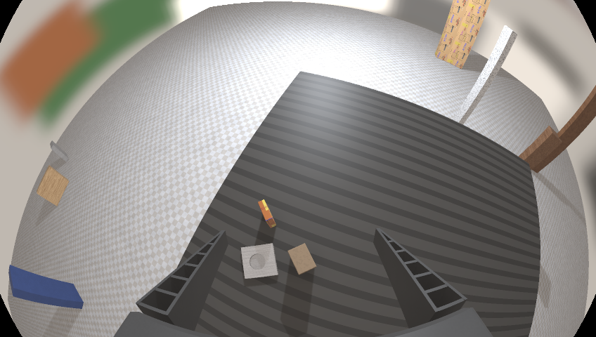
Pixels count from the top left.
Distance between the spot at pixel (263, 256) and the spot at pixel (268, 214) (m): 0.098
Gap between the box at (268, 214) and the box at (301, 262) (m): 0.077
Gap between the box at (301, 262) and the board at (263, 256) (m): 0.034
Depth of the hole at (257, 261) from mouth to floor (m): 0.007
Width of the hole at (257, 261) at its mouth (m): 0.036
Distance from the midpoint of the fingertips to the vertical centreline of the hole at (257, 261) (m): 0.101
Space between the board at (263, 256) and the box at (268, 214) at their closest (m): 0.038
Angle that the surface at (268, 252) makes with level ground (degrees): 0
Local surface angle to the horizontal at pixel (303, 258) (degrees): 0
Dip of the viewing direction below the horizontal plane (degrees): 60
